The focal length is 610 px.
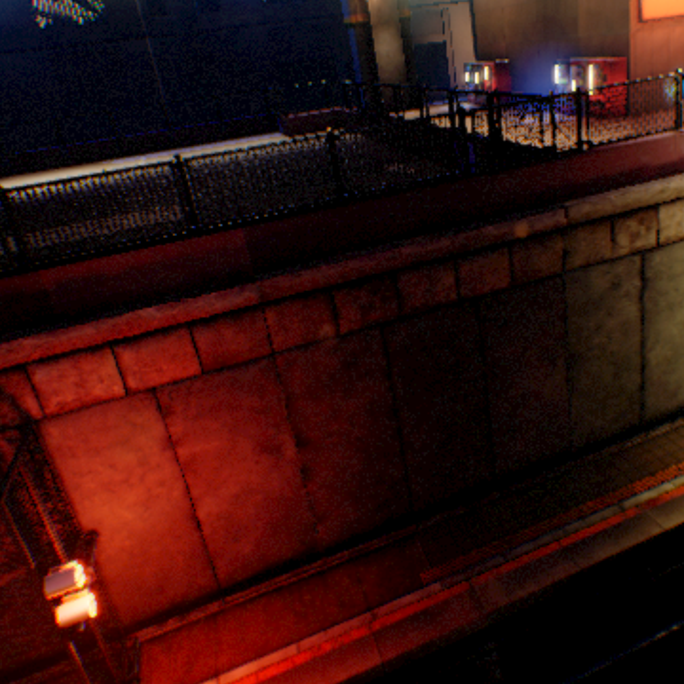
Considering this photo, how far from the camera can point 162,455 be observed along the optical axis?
11.6 meters

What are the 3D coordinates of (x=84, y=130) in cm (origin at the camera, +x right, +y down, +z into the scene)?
(-1520, -1302, 3859)

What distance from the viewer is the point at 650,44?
1885 cm

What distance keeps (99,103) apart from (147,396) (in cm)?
3310

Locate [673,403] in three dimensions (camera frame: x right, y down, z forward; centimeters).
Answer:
(833, 156, 1434)

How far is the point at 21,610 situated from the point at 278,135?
74.3ft

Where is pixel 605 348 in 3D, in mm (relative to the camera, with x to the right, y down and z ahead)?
(6014, 154, 13127)

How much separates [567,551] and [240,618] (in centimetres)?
641

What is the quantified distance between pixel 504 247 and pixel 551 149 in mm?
2175

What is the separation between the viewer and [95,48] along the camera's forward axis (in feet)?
121

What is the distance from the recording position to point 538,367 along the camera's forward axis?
506 inches

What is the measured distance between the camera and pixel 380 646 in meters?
11.3

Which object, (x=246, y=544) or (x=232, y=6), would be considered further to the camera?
(x=232, y=6)

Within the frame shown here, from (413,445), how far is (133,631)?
6.14m

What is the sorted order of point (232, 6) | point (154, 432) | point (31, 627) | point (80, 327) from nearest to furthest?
point (80, 327) → point (154, 432) → point (31, 627) → point (232, 6)

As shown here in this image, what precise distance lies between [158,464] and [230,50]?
114 ft

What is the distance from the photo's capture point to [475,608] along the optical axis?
11439 millimetres

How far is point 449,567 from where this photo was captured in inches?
487

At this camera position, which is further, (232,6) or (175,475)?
(232,6)

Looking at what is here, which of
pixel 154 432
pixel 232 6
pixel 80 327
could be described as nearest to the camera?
pixel 80 327

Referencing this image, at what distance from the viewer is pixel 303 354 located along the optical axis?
449 inches

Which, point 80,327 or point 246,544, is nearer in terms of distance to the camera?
point 80,327

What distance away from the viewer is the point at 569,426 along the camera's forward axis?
13.7 metres
